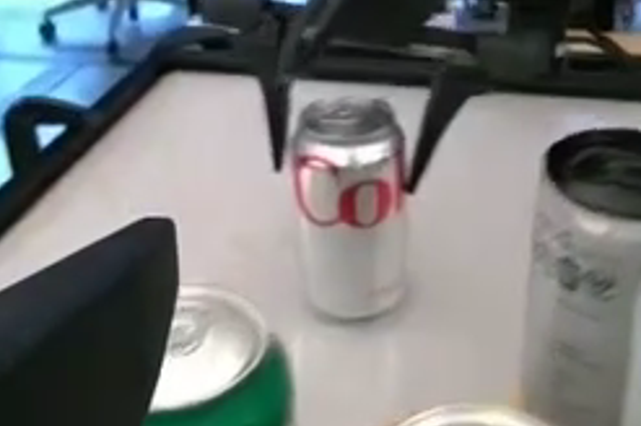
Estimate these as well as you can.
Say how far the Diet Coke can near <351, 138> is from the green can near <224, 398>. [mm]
roughly 238 millimetres
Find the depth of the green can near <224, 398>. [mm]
roughly 228 millimetres
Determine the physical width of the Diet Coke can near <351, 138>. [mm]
roughly 60 millimetres
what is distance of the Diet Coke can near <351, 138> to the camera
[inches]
roughly 17.9 inches
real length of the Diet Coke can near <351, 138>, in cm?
roughly 13.1 centimetres
